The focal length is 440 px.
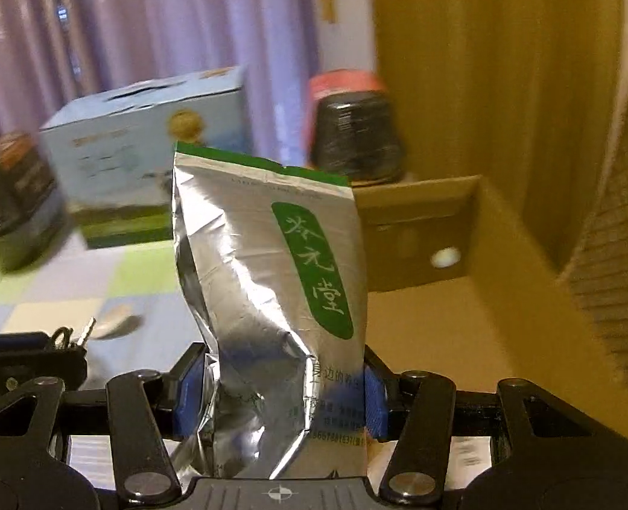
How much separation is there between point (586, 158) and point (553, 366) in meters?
0.681

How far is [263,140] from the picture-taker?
1522 millimetres

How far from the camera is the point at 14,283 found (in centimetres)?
56.4

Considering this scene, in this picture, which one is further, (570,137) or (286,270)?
(570,137)

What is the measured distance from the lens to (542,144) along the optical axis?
0.765 meters

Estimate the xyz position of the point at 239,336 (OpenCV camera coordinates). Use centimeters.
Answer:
(-1.9, 2.1, 11.6)

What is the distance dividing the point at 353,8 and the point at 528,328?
0.640 meters

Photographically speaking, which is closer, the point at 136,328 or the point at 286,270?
the point at 286,270

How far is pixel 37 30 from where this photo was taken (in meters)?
1.177

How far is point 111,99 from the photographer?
0.546 m

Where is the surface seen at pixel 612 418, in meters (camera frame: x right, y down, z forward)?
(0.183, 0.098, 0.218)

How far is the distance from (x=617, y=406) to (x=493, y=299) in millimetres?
215

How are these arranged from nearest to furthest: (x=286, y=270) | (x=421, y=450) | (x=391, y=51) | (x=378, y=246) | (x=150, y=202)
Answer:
(x=421, y=450)
(x=286, y=270)
(x=378, y=246)
(x=150, y=202)
(x=391, y=51)

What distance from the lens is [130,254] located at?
0.597m

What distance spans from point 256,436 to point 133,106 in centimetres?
49.8

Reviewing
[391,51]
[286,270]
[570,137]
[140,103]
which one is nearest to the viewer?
[286,270]

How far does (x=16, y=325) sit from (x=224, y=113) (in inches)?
15.21

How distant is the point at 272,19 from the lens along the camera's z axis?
1277 millimetres

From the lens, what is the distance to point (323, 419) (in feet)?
0.340

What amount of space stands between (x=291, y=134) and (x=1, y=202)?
1115 mm

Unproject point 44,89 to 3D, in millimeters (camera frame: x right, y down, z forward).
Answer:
(-933, -581, 1301)

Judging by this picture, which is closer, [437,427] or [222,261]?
[437,427]

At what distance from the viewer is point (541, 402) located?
0.079 m
